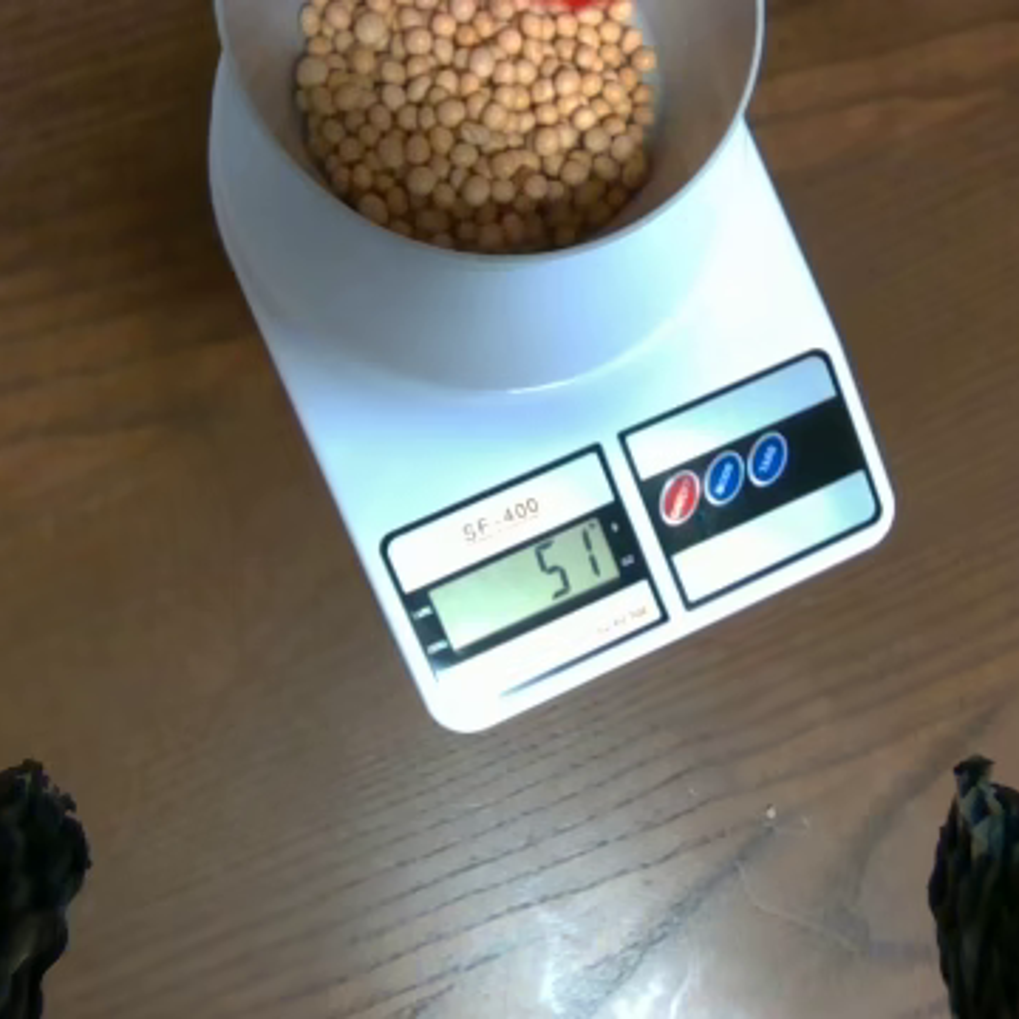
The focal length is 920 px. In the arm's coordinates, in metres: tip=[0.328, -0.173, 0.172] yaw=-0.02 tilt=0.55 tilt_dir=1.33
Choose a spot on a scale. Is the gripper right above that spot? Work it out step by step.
Scale: pixel (593, 499)
Spot straight below the gripper: (431, 681)
Offset right in the picture ≈ 0.045 m
Offset up in the picture ≈ 0.051 m
Picture right, in the arm's axes = (cos(yaw), sin(yaw)) = (cos(-0.02), sin(-0.02)) = (1.000, -0.020)
Picture up, in the arm's axes = (-sin(yaw), cos(yaw)) = (0.020, 1.000)
Move = offset right × picture right + offset up × picture up = 0.045 × (1.000, -0.020) + 0.051 × (0.020, 1.000) = (0.046, 0.050) m
Target = tip + move = (0.328, -0.173) + (0.046, 0.050) = (0.374, -0.123) m
Length of the move = √(0.046² + 0.050²) = 0.068 m
Lined up (within 0.02 m)? 0.068 ≥ 0.02, so no
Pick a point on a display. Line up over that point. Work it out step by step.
Display: pixel (559, 567)
Spot straight below the gripper: (431, 681)
Offset right in the picture ≈ 0.035 m
Offset up in the picture ≈ 0.032 m
Picture right, in the arm's axes = (cos(yaw), sin(yaw)) = (cos(-0.02), sin(-0.02)) = (1.000, -0.020)
Picture up, in the arm's axes = (-sin(yaw), cos(yaw)) = (0.020, 1.000)
Move = offset right × picture right + offset up × picture up = 0.035 × (1.000, -0.020) + 0.032 × (0.020, 1.000) = (0.036, 0.031) m
Target = tip + move = (0.328, -0.173) + (0.036, 0.031) = (0.364, -0.142) m
Length of the move = √(0.036² + 0.031²) = 0.048 m
Already lined up (within 0.02 m)? 0.048 ≥ 0.02, so no
